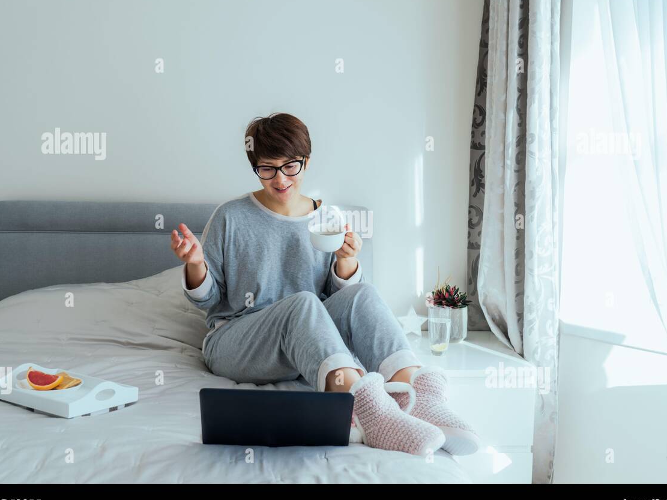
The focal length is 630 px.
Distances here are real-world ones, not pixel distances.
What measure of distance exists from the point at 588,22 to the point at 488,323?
1.16 m

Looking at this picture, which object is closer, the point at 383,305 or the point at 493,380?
the point at 383,305

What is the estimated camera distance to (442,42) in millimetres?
2591

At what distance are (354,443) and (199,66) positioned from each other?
5.87 feet

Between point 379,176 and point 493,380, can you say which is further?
point 379,176

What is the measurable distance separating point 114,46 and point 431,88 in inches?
50.8

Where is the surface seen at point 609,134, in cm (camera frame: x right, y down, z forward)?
(96, -40, 218)

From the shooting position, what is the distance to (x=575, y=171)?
2283mm

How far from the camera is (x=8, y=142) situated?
2526mm

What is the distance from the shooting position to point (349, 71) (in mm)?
2582

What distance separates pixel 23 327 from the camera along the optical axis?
211 cm

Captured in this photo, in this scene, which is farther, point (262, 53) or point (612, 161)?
point (262, 53)

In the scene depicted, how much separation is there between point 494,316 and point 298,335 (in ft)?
3.87

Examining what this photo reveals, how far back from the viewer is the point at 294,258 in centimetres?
194

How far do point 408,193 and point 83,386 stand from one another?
155 centimetres

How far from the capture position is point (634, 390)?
1995 mm

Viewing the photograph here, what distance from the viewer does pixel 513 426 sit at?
6.87 ft

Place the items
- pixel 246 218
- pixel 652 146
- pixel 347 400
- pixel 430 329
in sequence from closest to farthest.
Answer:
pixel 347 400, pixel 652 146, pixel 246 218, pixel 430 329

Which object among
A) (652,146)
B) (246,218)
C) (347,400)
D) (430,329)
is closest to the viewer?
(347,400)

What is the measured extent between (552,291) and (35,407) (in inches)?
64.1

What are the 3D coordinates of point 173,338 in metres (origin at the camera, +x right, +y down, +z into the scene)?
(-0.53, 0.29, 2.09)

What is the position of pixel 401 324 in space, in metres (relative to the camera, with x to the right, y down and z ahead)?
(0.27, 0.29, 2.47)

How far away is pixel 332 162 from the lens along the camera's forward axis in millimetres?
2608
